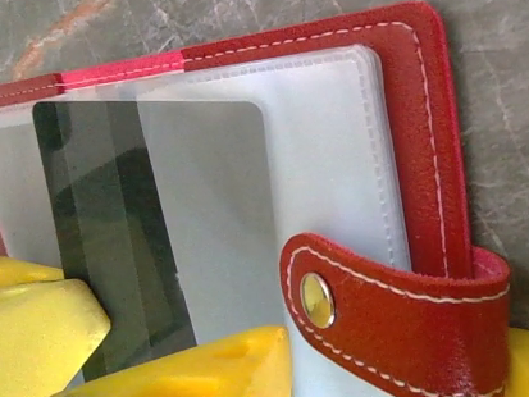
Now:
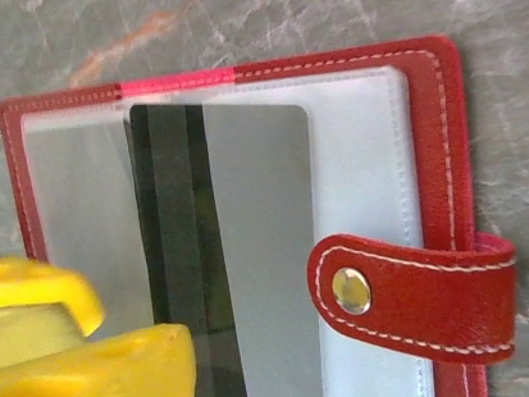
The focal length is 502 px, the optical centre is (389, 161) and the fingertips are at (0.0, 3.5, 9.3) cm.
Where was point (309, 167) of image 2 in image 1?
[267, 167]
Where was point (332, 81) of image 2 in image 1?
[291, 66]
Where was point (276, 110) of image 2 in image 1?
[227, 103]
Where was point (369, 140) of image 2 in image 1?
[338, 135]
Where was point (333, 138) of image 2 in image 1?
[295, 133]
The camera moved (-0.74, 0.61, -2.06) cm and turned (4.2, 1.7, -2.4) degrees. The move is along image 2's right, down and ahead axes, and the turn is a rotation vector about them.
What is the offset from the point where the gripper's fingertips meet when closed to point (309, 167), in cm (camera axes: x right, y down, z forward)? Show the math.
In image 1: (267, 167)
Lens distortion: small
Without the rotation = (267, 167) rotated by (-4.2, -1.7, 2.4) degrees = (250, 199)
Disparity in x = 250 − 309 = -59 px
Pixels from centre = 250 − 389 = -139 px
Depth = (focal length × move right − pixels from centre × move ahead) ÷ disparity = (502 × (-0.74) − (-139) × (-2.06)) ÷ (-59) = (-371.48 − 286.34) ÷ (-59) = -657.82 ÷ (-59) = 11.1 cm
Right of the camera = (x − centre x) × depth ÷ focal length = (309 − 389) × 11.1 ÷ 502 = -1.8 cm
Down from the camera = (y − centre y) × depth ÷ focal length = (167 − 161) × 11.1 ÷ 502 = 0.1 cm
Offset = (right, down, depth) − fingertips = (-1.8, 0.1, 11.1) − (0.0, 3.5, 9.3) = (-1.8, -3.4, 1.8) cm
Between the fingers? no
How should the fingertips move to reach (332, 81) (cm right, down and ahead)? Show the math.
In image 1: (291, 66)
Lens distortion: small
Without the rotation = (291, 66) rotated by (-4.2, -1.7, 2.4) degrees = (280, 99)
Disparity in x = 280 − 332 = -52 px
Pixels from centre = 280 − 389 = -109 px
Depth = (focal length × move right − pixels from centre × move ahead) ÷ disparity = (502 × (-0.74) − (-109) × (-2.06)) ÷ (-52) = (-371.48 − 224.54) ÷ (-52) = -596.02 ÷ (-52) = 11.5 cm
Right of the camera = (x − centre x) × depth ÷ focal length = (332 − 389) × 11.5 ÷ 502 = -1.3 cm
Down from the camera = (y − centre y) × depth ÷ focal length = (81 − 161) × 11.5 ÷ 502 = -1.8 cm
Offset = (right, down, depth) − fingertips = (-1.3, -1.8, 11.5) − (0.0, 3.5, 9.3) = (-1.3, -5.3, 2.2) cm
Between the fingers? no
